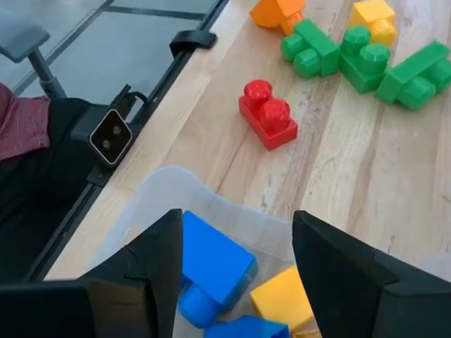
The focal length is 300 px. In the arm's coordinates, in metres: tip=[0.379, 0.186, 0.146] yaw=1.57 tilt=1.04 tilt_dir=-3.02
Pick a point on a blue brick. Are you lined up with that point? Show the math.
Blue brick: at (249, 325)
Spot straight below the gripper: (261, 299)
Offset right in the image: about -0.008 m
Offset up in the image: about -0.015 m
Image right, in the arm's axes = (cos(yaw), sin(yaw)) = (cos(1.57), sin(1.57)) = (0.001, 1.000)
Image up, in the arm's axes = (-sin(yaw), cos(yaw)) = (-1.000, 0.001)
Move = offset right * image right + offset up * image up = -0.008 * (0.001, 1.000) + (-0.015) * (-1.000, 0.001) = (0.015, -0.008) m
New position = tip + move = (0.379, 0.186) + (0.015, -0.008) = (0.394, 0.178) m
Distance to move = sqrt(0.015^2 + (-0.008)^2) = 0.017 m
Lined up (within 0.02 m)? 0.017 < 0.02, so yes
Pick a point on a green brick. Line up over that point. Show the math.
Green brick: at (309, 48)
Spot straight below the gripper: (261, 299)
Offset right in the image: about 0.075 m
Offset up in the image: about 0.245 m
Image right, in the arm's axes = (cos(yaw), sin(yaw)) = (cos(1.57), sin(1.57)) = (0.001, 1.000)
Image up, in the arm's axes = (-sin(yaw), cos(yaw)) = (-1.000, 0.001)
Move = offset right * image right + offset up * image up = 0.075 * (0.001, 1.000) + 0.245 * (-1.000, 0.001) = (-0.245, 0.075) m
New position = tip + move = (0.379, 0.186) + (-0.245, 0.075) = (0.134, 0.261) m
Distance to move = sqrt((-0.245)^2 + 0.075^2) = 0.256 m
Lined up already (within 0.02 m)? 0.256 >= 0.02, so no
